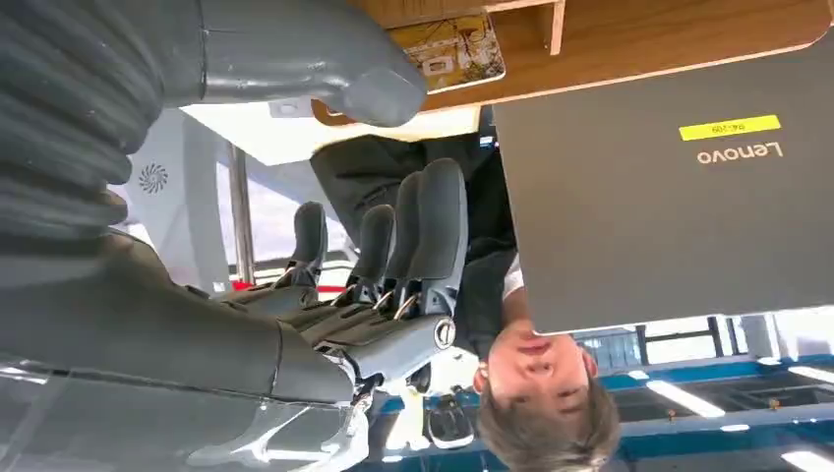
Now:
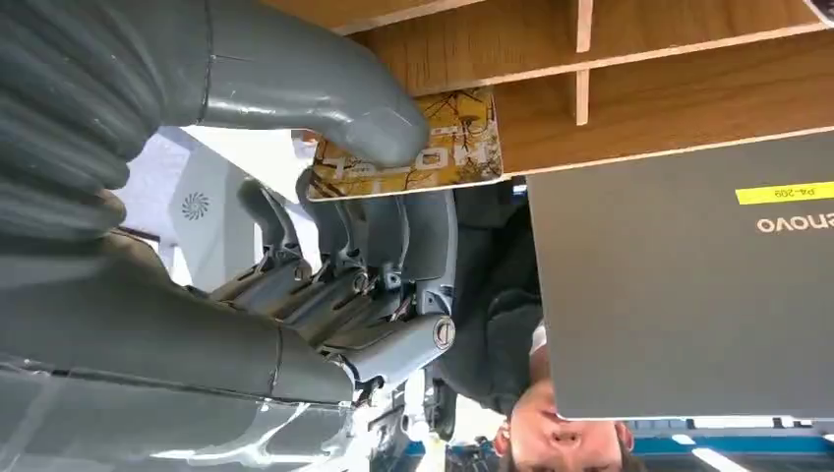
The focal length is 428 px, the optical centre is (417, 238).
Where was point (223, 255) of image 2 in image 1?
[189, 232]
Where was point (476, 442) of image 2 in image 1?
[452, 391]
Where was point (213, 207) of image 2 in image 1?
[173, 179]
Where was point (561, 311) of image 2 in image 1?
[532, 243]
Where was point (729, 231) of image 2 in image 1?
[674, 165]
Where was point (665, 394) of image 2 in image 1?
[622, 307]
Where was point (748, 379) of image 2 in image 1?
[690, 288]
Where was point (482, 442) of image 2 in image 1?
[457, 390]
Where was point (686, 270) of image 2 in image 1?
[639, 201]
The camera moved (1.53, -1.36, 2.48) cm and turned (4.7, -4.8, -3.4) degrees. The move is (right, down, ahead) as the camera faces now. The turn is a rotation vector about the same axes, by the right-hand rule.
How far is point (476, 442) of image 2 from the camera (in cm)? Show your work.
In image 1: (452, 391)
Lens distortion: small
With the camera's turn undone = (452, 391) rotated by (-4.7, 4.8, 3.4) degrees = (480, 437)
Disparity in y = 437 − 442 = -5 px, too small to triangulate
Estimated depth ≈ 181.4 cm
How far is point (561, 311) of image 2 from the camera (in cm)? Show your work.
In image 1: (532, 243)
Lens distortion: small
With the camera's turn undone = (532, 243) rotated by (-4.7, 4.8, 3.4) degrees = (571, 287)
Disparity in y = 287 − 311 = -24 px
Pixels from centre = 287 − 238 = 49 px
Depth = (focal length × move down − pixels from centre × move ahead) / disparity = (428 × (-1.36) − 49 × 2.48) / (-24) = (-582.08 − 121.52) / (-24) = -703.6 / (-24) = 29.3 cm
